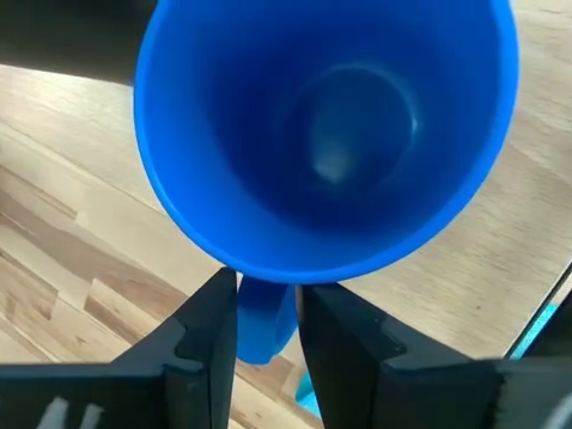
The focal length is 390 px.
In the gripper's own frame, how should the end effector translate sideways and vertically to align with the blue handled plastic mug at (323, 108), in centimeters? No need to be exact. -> Right: 2 cm, then up: 4 cm
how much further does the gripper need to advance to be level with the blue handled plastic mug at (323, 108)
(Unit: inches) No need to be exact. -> 2 in
